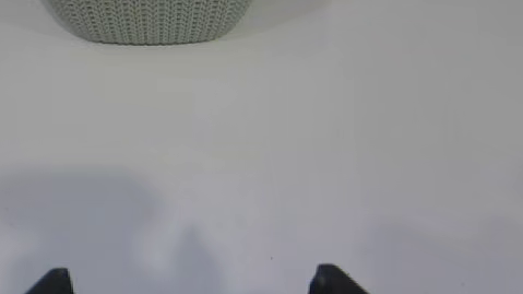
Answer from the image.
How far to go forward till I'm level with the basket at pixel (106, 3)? Something like 9 inches.
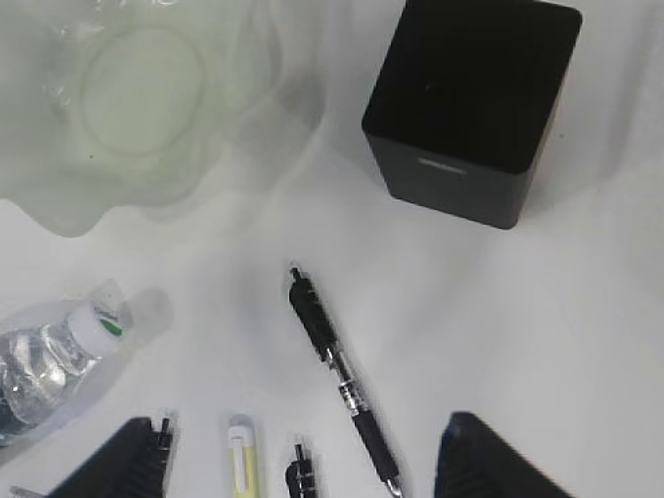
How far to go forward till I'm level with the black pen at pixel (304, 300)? Something like 10 inches.
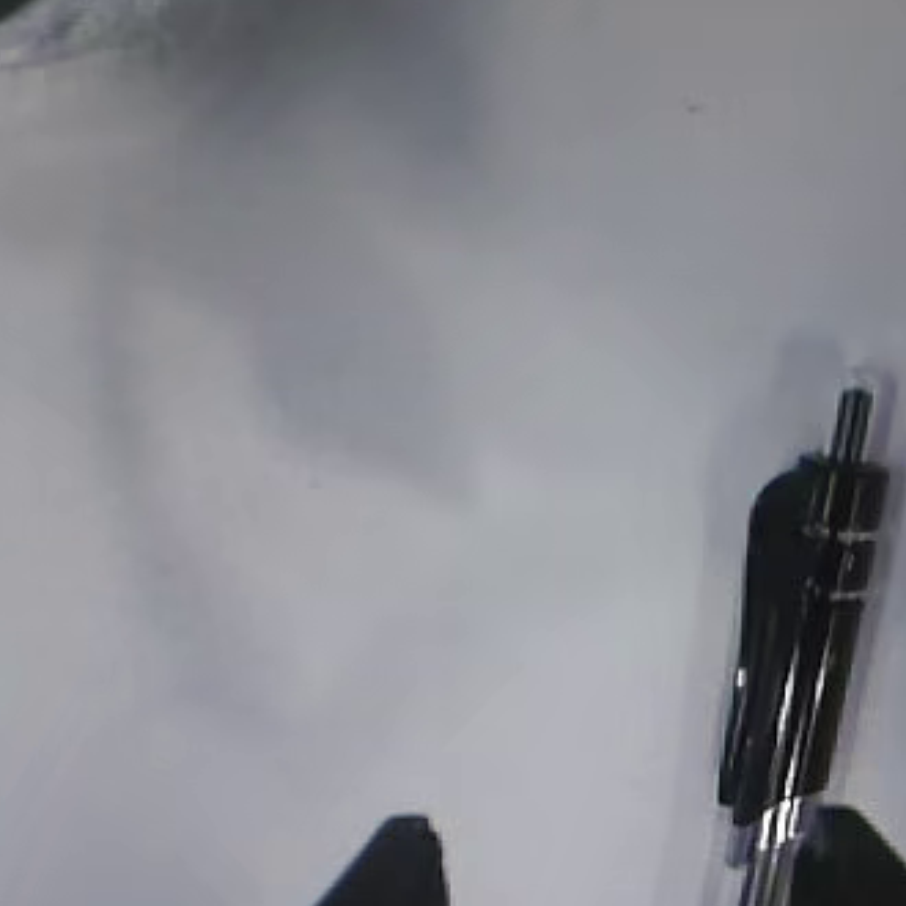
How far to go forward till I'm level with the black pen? Something like 2 inches.
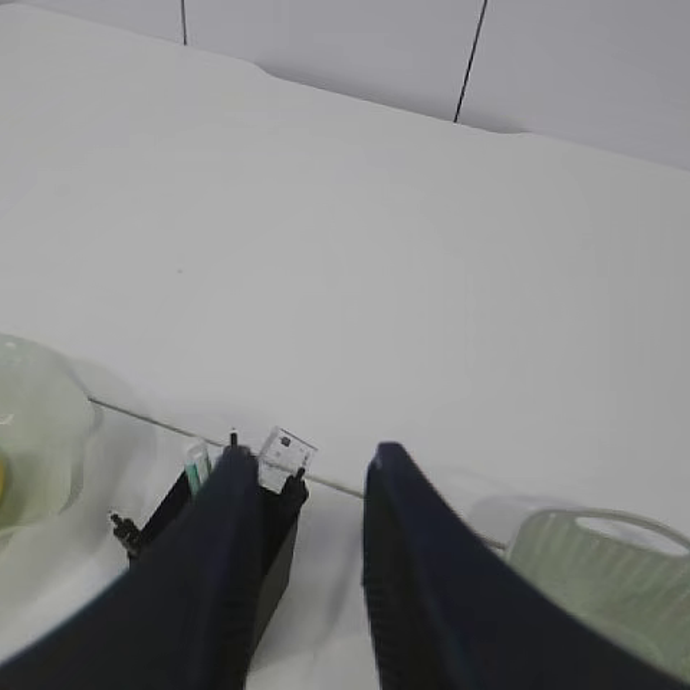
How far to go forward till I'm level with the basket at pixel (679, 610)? Something like 9 inches.
